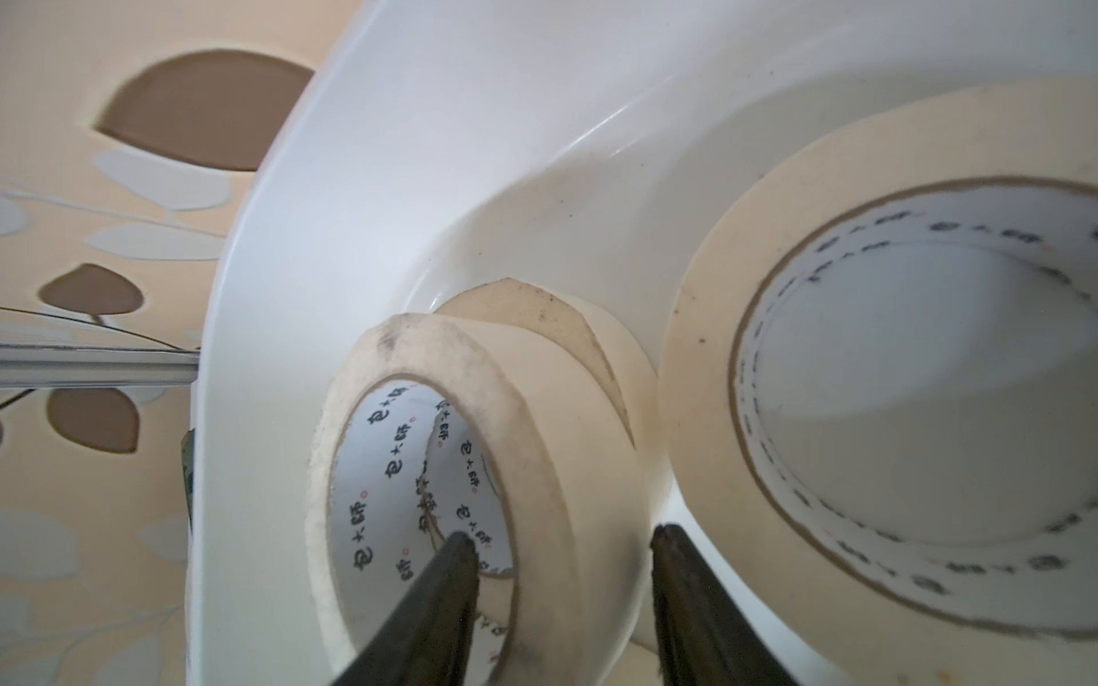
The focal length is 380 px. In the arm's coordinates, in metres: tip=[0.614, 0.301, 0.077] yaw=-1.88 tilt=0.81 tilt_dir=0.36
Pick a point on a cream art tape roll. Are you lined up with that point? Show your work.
Cream art tape roll: pixel (539, 465)
Going straight down, the gripper lands at: (556, 556)
Gap right in the image: about 0.006 m (as if seen from straight overhead; perspective puts the point's pixel left of the landing spot)
Gap up in the image: about 0.023 m
Image right, in the arm's axes = (cos(yaw), sin(yaw)) = (cos(-1.88), sin(-1.88)) = (-0.304, -0.953)
Image up, in the arm's axes = (-sin(yaw), cos(yaw)) = (0.953, -0.304)
Move = gap right * image right + gap up * image up = 0.006 * (-0.304, -0.953) + 0.023 * (0.953, -0.304) = (0.020, -0.013) m
Goal = tip + move = (0.614, 0.301) + (0.020, -0.013) = (0.634, 0.288) m
Distance to move = sqrt(0.020^2 + (-0.013)^2) = 0.024 m
Lined up (within 0.02 m)? 0.024 >= 0.02, so no
